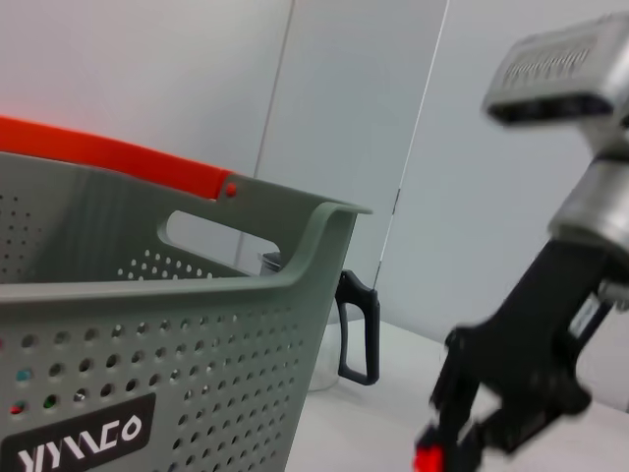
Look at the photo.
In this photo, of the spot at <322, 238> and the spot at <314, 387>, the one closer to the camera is the spot at <322, 238>.
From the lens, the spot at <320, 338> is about 12.9 inches away.
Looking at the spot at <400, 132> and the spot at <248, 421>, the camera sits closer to the spot at <248, 421>.
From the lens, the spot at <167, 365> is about 8.8 inches away.
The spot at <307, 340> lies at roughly 12.3 inches from the camera.
